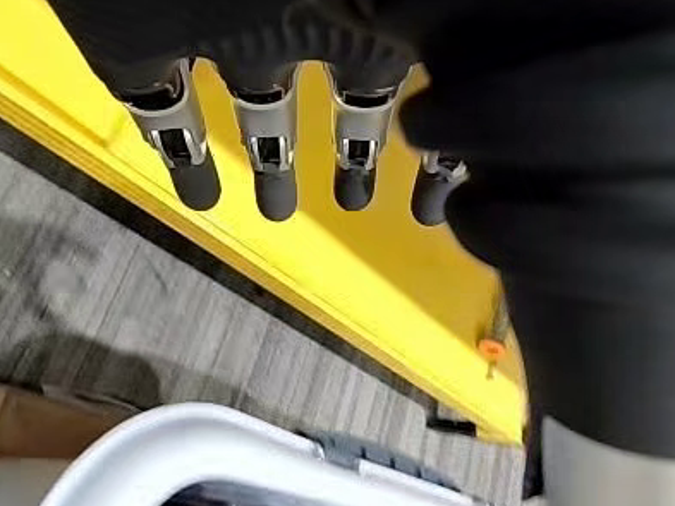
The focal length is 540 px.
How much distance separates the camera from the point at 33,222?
55.9 cm

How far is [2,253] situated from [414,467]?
463mm

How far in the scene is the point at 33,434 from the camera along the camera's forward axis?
38.0 cm

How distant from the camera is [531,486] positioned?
0.082 meters

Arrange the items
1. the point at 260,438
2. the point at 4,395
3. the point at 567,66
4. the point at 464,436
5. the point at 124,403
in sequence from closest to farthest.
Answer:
the point at 567,66 → the point at 260,438 → the point at 4,395 → the point at 124,403 → the point at 464,436

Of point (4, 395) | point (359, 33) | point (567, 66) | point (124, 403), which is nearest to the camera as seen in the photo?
point (567, 66)

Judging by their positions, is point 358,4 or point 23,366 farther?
point 23,366

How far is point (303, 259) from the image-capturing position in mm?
553

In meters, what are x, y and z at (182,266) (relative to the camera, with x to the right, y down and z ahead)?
(-0.193, 0.018, 0.663)

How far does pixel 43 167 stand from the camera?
0.574m

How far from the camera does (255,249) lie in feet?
1.700

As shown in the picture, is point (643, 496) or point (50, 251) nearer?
point (643, 496)

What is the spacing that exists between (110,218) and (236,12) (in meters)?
0.592

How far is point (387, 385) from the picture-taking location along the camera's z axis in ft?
2.888

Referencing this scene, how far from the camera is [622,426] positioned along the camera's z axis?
6.1 cm

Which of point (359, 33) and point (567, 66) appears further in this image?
point (359, 33)

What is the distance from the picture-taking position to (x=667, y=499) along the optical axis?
6.2 cm

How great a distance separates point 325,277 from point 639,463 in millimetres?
509

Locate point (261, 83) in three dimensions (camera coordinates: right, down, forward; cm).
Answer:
(-1.8, -3.9, 13.2)

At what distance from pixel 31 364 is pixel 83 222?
0.164m

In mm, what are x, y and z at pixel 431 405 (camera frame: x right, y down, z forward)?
(170, 275, 949)

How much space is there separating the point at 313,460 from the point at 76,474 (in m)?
0.100

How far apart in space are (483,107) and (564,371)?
0.105 feet
